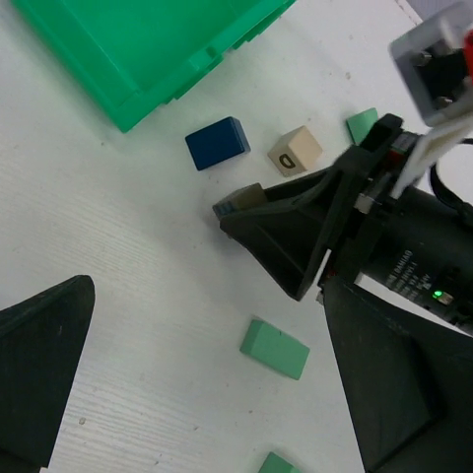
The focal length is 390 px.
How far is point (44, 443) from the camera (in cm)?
11.2
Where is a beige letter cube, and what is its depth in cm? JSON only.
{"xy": [295, 155], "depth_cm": 32.7}
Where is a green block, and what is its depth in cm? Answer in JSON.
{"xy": [266, 344], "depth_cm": 31.2}
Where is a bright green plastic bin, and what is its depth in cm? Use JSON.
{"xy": [137, 53], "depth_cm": 28.7}
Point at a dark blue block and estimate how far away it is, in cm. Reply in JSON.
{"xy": [218, 142], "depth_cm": 30.0}
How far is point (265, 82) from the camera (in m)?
0.35
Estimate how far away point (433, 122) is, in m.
0.17
